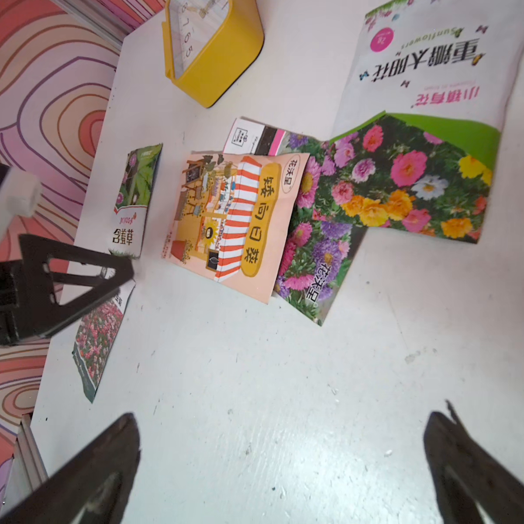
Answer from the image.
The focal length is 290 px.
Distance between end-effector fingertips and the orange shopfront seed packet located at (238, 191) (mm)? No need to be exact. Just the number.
218
